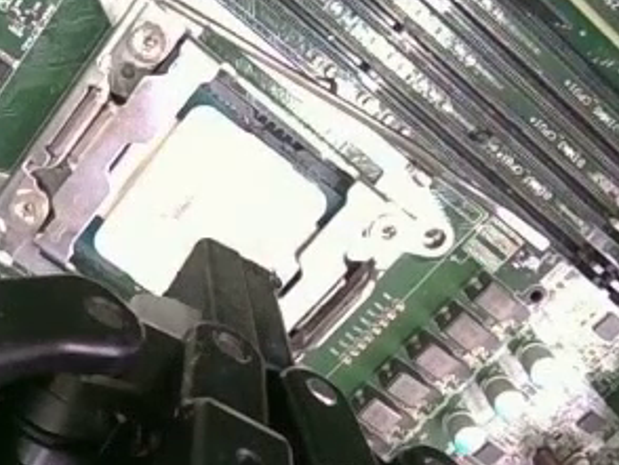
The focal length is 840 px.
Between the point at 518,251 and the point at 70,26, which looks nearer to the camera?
the point at 70,26

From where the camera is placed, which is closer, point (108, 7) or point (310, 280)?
point (108, 7)

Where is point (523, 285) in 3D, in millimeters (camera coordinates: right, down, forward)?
(53, 14, 221)

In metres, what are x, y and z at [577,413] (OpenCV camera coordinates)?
(0.073, 0.050, 0.238)

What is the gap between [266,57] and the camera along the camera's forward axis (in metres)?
0.172

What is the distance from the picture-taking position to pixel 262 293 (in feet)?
0.499

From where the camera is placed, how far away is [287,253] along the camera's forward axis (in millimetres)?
199

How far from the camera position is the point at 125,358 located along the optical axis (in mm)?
108

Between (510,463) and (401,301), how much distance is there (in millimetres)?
63

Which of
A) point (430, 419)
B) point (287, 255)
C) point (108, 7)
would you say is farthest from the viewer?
point (430, 419)

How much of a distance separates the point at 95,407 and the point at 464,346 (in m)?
0.129

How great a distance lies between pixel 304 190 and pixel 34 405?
102mm

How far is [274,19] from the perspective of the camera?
0.185 m

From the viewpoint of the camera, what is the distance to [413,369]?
0.723ft

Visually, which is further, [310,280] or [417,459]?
[310,280]

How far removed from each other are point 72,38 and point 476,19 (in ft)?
0.285

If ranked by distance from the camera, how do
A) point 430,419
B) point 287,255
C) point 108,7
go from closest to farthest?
point 108,7 → point 287,255 → point 430,419

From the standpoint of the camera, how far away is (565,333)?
228 millimetres

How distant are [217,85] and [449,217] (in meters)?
0.065

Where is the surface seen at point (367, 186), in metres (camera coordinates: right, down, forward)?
(0.013, -0.010, 0.197)

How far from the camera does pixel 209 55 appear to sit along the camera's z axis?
0.596 ft

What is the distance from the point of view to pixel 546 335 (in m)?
0.227

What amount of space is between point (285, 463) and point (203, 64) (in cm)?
10.7
